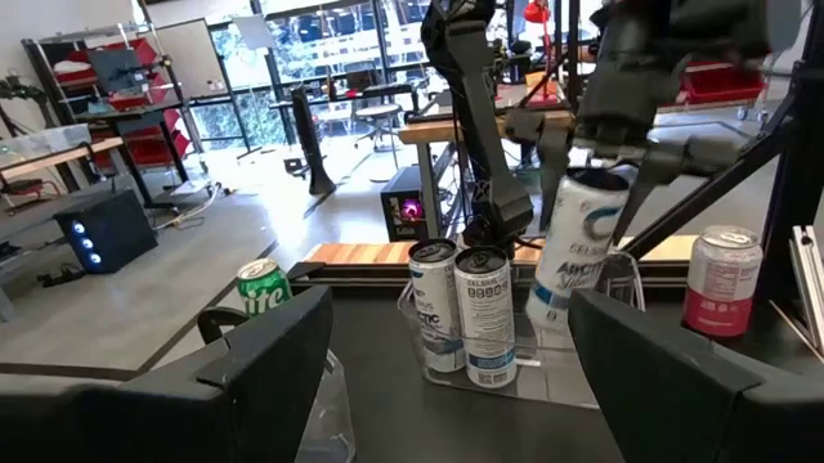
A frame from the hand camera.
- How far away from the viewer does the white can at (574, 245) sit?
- about 14.3 inches
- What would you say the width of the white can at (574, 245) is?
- about 2.1 inches
